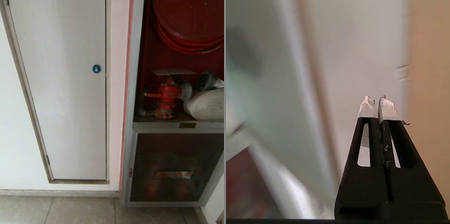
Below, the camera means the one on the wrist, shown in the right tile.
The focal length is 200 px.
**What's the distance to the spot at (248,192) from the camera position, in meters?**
0.883m

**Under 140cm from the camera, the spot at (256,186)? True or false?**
true

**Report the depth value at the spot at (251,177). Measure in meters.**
0.883m

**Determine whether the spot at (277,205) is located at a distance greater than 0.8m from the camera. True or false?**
true

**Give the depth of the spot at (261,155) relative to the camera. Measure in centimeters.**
88.5cm

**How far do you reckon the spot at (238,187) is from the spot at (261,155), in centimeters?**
14.7cm

